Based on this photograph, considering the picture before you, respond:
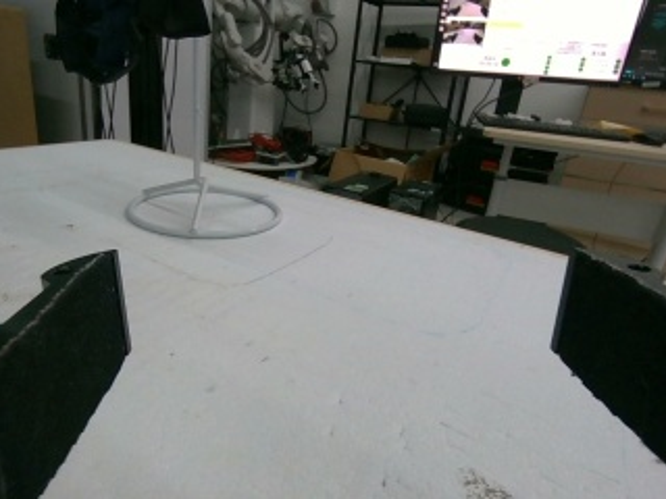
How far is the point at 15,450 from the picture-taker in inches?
2.14

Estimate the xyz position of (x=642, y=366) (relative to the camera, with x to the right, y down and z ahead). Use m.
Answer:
(0.051, 0.020, 0.080)

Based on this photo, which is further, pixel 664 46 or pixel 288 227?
pixel 664 46

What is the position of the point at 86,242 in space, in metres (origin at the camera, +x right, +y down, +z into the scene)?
(-0.180, -0.005, 0.313)

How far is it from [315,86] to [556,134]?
1.96 meters

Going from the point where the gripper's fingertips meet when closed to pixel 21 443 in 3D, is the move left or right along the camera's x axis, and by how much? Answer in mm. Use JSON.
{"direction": "left", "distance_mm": 39}

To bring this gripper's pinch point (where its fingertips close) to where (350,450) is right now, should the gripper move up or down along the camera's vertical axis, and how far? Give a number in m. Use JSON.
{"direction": "down", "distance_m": 0.070}

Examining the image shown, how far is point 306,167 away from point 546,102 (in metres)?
1.45

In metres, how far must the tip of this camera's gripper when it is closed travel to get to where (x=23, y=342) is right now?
0.07

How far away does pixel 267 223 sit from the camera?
0.39 metres

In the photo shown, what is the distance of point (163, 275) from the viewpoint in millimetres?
282

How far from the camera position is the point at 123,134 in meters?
1.36

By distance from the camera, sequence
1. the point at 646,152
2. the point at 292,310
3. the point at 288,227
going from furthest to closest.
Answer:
the point at 646,152, the point at 288,227, the point at 292,310

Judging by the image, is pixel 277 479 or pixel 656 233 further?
pixel 656 233

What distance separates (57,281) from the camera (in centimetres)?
6.9

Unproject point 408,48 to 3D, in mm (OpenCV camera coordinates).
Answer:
(473, -1274, 2912)

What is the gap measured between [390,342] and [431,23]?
3087mm

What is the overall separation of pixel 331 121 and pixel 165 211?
10.220 ft

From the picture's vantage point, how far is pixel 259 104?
303.1 cm

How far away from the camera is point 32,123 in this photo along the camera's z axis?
1652 millimetres

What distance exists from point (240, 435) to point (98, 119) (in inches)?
54.67

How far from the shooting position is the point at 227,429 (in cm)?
17.3

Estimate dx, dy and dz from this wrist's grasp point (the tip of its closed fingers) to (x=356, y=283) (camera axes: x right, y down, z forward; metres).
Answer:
(0.017, 0.017, 0.194)

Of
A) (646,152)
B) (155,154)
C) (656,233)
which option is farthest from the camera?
(656,233)

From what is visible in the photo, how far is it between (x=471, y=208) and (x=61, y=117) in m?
2.29

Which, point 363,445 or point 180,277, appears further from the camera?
point 180,277

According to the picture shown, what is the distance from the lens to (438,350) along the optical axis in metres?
0.24
